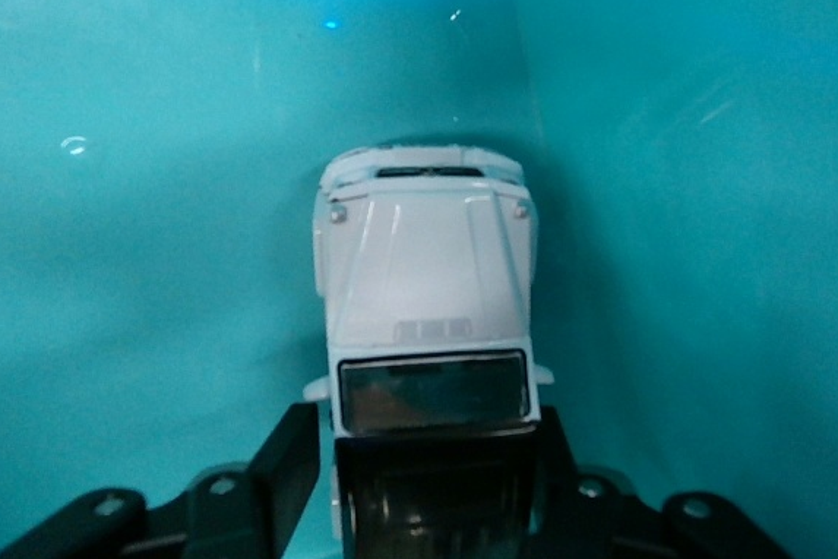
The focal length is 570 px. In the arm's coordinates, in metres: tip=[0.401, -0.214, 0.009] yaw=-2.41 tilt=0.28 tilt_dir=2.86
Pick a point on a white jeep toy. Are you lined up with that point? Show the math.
White jeep toy: at (423, 291)
Spot straight below the gripper: (426, 433)
Error right in the picture ~ -0.002 m
Error up in the picture ~ 0.057 m
Picture right, in the arm's axes = (cos(yaw), sin(yaw)) = (cos(-2.41), sin(-2.41)) = (-0.744, -0.668)
Picture up, in the arm's axes = (-sin(yaw), cos(yaw)) = (0.668, -0.744)
Move = error right * picture right + error up * picture up = -0.002 * (-0.744, -0.668) + 0.057 * (0.668, -0.744) = (0.040, -0.041) m
Goal = tip + move = (0.401, -0.214) + (0.040, -0.041) = (0.441, -0.255) m
Length of the move = sqrt(0.040**2 + (-0.041)**2) = 0.057 m
Lined up (within 0.02 m)? 0.057 >= 0.02, so no
